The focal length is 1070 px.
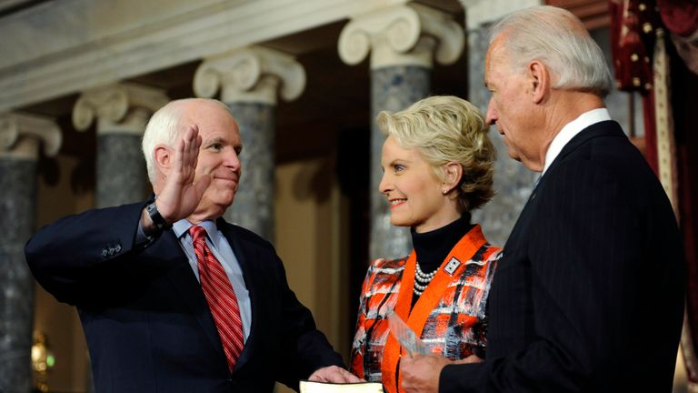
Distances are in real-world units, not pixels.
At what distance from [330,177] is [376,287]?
34.3 feet

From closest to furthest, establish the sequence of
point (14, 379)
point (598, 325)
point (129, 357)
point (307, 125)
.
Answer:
point (598, 325) < point (129, 357) < point (14, 379) < point (307, 125)

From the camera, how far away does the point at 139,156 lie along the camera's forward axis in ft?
36.7

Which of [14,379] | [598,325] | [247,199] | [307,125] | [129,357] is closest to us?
[598,325]

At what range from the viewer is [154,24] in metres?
10.3

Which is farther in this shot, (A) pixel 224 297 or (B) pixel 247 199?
(B) pixel 247 199

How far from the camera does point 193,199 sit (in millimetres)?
2926

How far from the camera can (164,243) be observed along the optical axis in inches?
130

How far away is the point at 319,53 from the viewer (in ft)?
35.4

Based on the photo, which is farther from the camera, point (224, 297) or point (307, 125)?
point (307, 125)

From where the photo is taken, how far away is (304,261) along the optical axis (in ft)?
45.7

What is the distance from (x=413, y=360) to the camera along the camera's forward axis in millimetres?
2473

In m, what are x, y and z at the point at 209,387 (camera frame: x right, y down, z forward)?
(-0.41, 0.56, 3.15)

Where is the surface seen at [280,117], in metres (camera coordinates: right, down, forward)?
(-0.87, -1.00, 13.68)

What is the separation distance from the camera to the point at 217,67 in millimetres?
9852

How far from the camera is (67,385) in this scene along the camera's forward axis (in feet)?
50.4

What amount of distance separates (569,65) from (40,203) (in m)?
13.9

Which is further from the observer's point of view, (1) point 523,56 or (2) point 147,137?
(2) point 147,137

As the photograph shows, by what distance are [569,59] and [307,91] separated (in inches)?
396

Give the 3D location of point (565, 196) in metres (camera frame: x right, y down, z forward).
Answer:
(0.46, 0.00, 2.26)

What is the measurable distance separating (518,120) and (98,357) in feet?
4.84

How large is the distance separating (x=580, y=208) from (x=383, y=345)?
1.20m

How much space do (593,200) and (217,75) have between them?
790 cm
